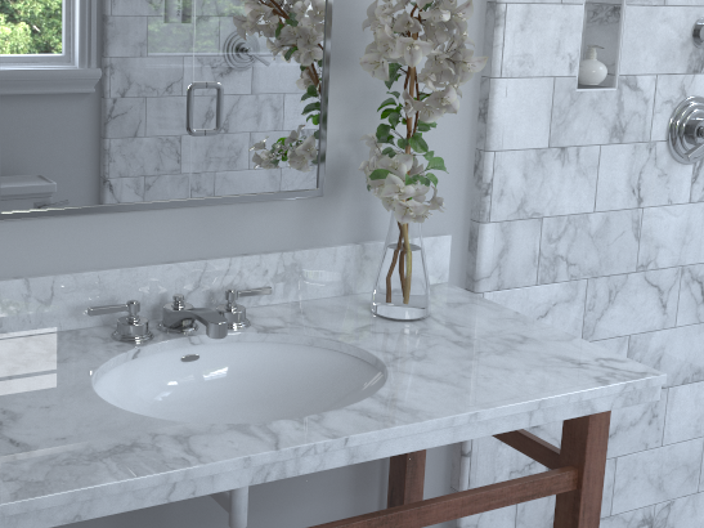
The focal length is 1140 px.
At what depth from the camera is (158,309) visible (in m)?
2.21

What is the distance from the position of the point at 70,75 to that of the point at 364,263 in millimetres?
783

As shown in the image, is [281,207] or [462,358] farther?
[281,207]

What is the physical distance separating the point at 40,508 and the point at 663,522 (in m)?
3.67

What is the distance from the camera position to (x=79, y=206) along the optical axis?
205 cm

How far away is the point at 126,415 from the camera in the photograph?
175 cm

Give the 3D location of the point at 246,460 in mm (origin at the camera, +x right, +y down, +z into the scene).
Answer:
(-151, 279, 1645)

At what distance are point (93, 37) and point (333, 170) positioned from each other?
612 millimetres

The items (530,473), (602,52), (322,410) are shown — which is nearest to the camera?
(322,410)

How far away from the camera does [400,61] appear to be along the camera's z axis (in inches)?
83.4

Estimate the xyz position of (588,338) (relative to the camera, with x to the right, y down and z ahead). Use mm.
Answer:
(968, 299, 4856)

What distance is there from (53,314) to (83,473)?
60 centimetres

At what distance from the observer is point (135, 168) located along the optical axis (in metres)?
2.10

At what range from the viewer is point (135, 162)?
209 centimetres

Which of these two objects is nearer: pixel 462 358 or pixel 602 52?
pixel 462 358

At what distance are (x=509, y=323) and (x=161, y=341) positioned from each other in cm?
70

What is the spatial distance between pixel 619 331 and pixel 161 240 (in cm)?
301

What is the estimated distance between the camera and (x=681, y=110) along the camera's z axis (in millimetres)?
5000

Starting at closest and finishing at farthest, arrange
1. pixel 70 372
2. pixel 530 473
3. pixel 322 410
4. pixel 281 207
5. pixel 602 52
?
pixel 70 372 → pixel 322 410 → pixel 281 207 → pixel 530 473 → pixel 602 52

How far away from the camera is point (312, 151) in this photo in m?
2.30

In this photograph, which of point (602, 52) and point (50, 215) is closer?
point (50, 215)

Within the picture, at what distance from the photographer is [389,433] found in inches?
70.1

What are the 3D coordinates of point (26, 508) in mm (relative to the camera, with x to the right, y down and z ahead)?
(-421, 316, 1470)
